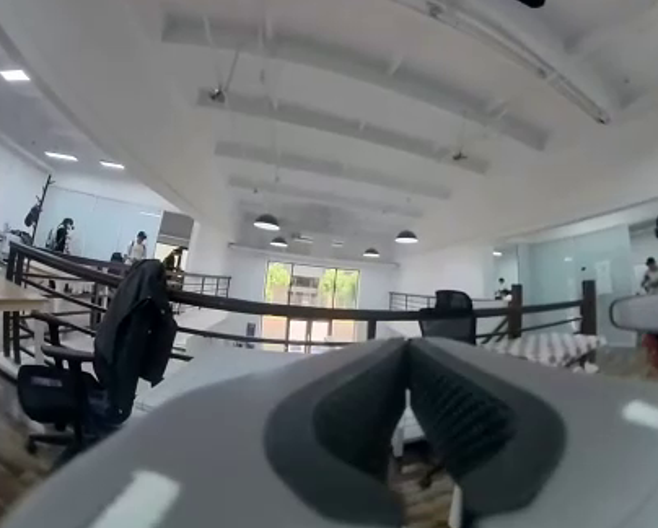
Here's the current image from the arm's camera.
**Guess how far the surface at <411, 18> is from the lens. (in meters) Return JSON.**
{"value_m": 1.503}

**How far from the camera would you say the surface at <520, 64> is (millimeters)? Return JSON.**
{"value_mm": 1397}

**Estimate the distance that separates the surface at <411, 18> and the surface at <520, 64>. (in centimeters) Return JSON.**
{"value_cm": 119.4}

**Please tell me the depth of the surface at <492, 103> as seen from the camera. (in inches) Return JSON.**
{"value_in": 89.7}

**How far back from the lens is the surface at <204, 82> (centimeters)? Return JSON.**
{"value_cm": 279.9}

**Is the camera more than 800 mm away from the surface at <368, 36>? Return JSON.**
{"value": true}

